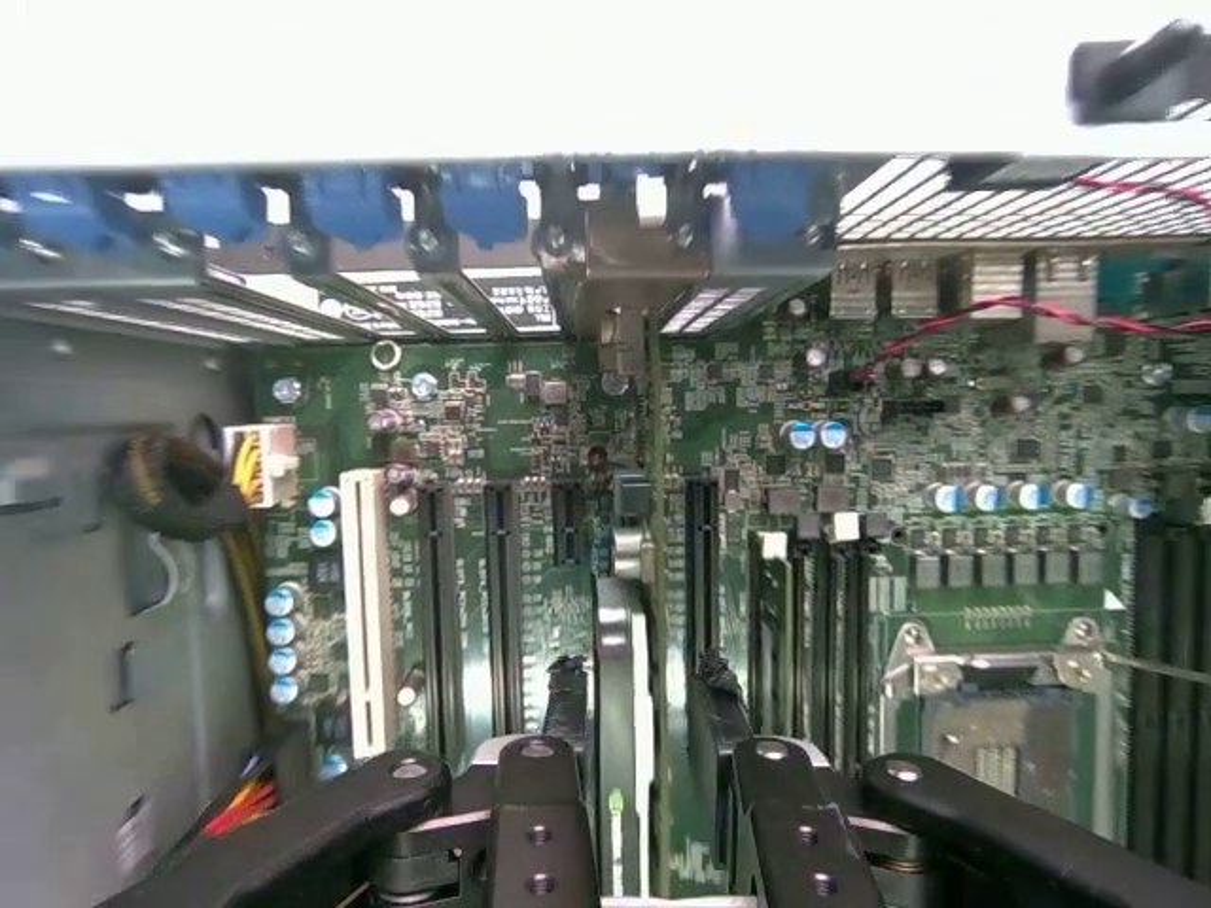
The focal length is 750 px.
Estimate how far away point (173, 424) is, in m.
0.194
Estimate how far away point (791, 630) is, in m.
0.233
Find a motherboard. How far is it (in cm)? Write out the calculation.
Pixel: (897, 534)
Endpoints: (274, 650), (1135, 538)
Apparent span = √((1135 − 274)² + (650 − 538)²) = 868 px
Actual span ≈ 27.2 cm
Depth = focal length × actual span / apparent span = 750 × 27.2 / 868 = 23.5 cm
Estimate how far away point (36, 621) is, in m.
0.147
